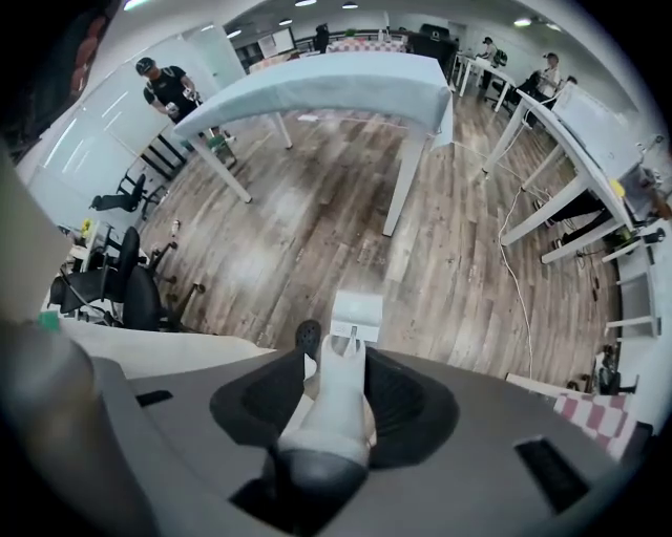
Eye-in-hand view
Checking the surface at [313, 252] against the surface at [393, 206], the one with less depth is the surface at [393, 206].
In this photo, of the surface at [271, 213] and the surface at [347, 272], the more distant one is the surface at [271, 213].
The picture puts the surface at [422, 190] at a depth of 0.936 metres.
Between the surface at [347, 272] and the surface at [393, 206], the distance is 0.409 metres.
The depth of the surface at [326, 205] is 0.995 metres.
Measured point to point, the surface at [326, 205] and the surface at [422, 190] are 0.671 metres apart.
